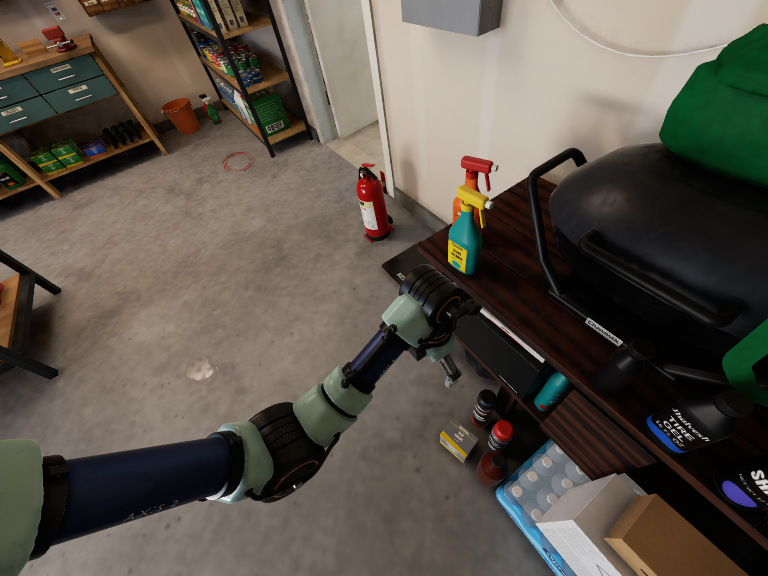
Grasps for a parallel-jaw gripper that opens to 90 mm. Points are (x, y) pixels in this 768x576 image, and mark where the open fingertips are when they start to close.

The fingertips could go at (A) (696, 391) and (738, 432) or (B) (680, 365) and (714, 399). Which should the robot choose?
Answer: A

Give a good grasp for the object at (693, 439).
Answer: [[704, 393], [737, 426]]

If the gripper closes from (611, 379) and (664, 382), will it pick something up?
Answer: No

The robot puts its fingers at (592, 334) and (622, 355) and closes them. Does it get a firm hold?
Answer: No

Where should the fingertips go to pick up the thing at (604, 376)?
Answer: [[617, 345], [648, 368]]

